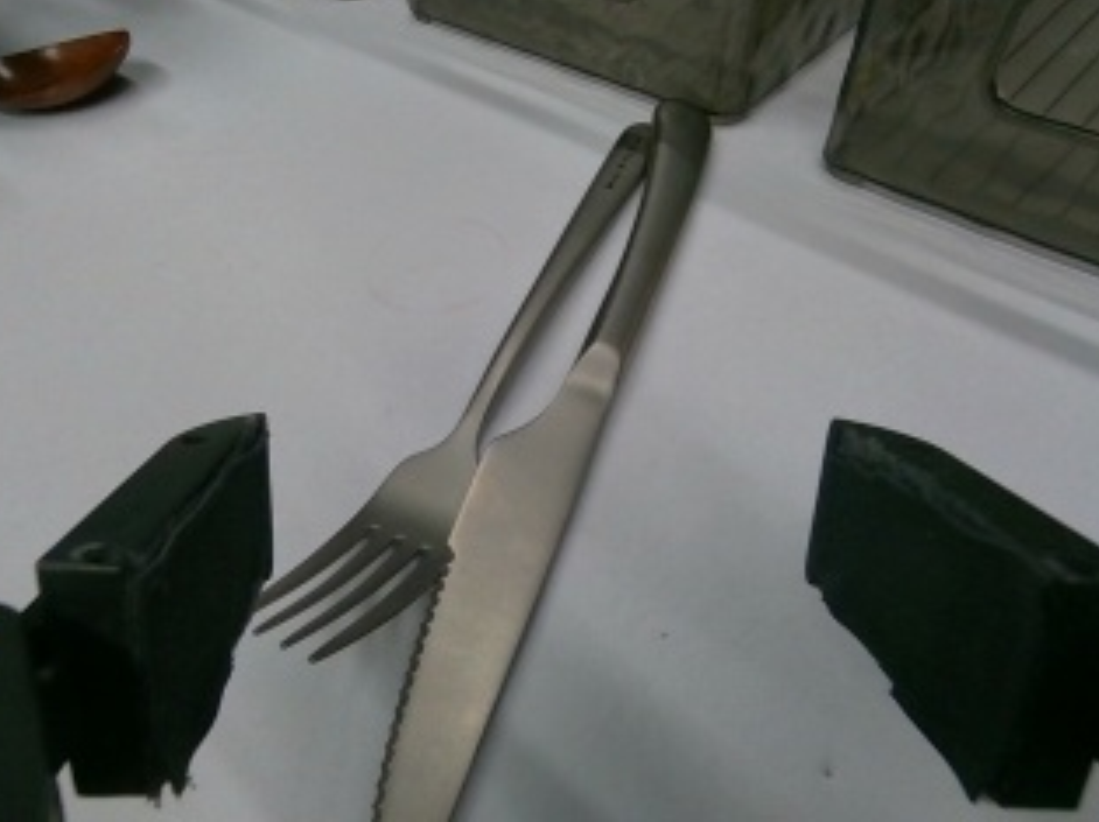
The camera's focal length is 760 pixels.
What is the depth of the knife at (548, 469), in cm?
16.2
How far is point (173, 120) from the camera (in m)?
0.274
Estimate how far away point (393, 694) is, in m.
0.136
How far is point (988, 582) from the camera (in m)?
0.069
